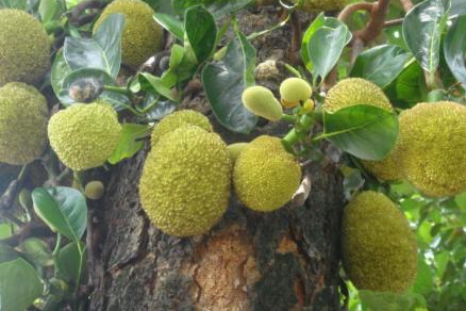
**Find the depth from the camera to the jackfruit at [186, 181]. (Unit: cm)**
Around 134.7 cm.

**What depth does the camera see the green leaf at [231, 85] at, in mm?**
1487 mm or so.

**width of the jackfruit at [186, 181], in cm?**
Looks like 16.2 cm.

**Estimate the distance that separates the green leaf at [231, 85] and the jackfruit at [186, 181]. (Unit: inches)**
About 8.2 in apart.

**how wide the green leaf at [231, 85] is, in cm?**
Roughly 7.9 cm.

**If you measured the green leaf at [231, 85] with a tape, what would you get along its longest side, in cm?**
About 15.6 cm, I think.

